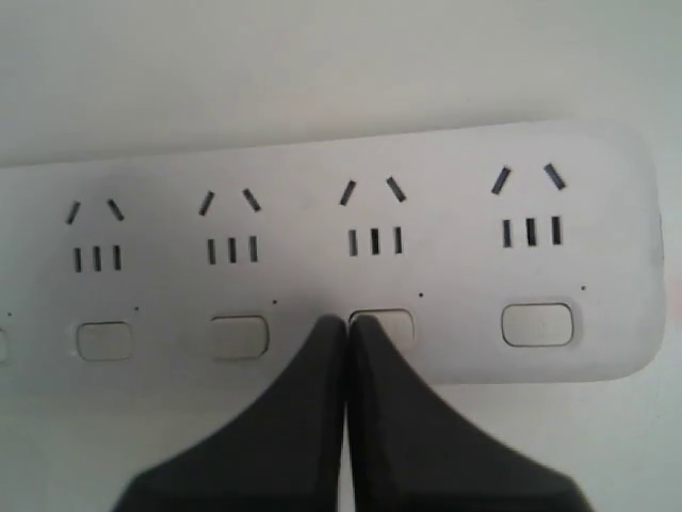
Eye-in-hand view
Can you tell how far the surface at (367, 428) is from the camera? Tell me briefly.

2.8 inches, roughly.

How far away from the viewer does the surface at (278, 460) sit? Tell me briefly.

2.4 inches.

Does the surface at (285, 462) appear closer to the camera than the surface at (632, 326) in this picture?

Yes

